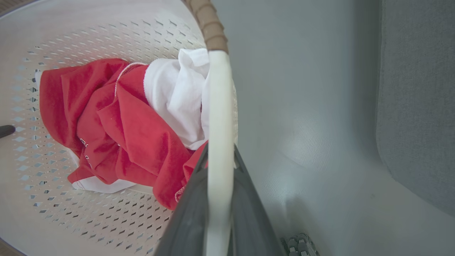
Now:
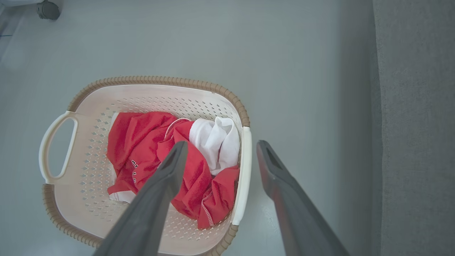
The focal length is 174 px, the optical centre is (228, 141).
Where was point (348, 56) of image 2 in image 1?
out of view
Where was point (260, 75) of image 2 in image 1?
out of view
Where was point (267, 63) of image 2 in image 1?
out of view
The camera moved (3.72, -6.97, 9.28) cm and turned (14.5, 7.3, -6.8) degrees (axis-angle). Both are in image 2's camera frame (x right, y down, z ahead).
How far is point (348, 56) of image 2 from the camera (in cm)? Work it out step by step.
In image 1: out of view, so can't triangulate
Depth ≈ 32.0 cm
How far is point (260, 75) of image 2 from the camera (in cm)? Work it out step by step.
In image 1: out of view, so can't triangulate
Depth ≈ 35.4 cm
